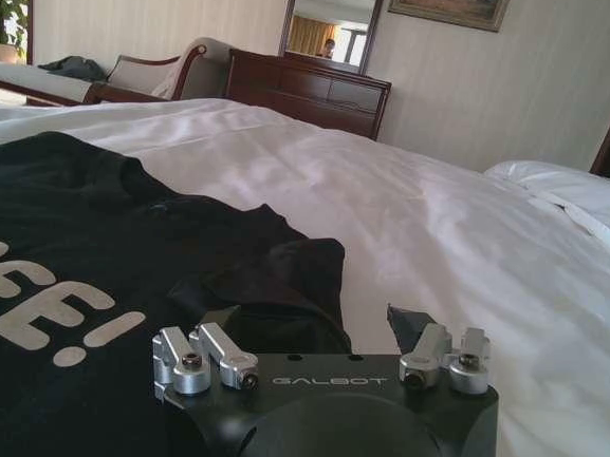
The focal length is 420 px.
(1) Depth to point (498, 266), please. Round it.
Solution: about 45 centimetres
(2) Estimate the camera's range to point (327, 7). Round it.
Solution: about 312 centimetres
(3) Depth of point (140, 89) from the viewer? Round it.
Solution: about 347 centimetres
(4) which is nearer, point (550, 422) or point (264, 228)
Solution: point (550, 422)
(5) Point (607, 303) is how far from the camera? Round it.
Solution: about 42 centimetres
